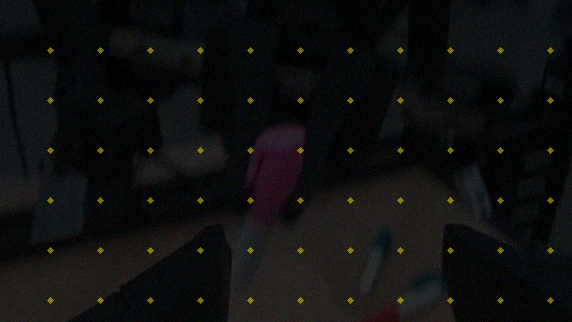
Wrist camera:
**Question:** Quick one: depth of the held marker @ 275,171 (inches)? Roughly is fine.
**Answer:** 6 in

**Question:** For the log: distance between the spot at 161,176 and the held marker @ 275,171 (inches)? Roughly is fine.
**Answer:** 18 in

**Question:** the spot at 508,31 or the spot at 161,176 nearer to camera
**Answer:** the spot at 161,176

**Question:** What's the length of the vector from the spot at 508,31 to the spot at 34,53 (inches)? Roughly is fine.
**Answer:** 146 in

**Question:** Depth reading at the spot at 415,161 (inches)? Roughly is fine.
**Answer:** 24 in

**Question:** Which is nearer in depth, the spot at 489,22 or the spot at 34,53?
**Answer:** the spot at 34,53

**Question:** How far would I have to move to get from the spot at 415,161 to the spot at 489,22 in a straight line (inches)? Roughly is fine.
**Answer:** 152 in

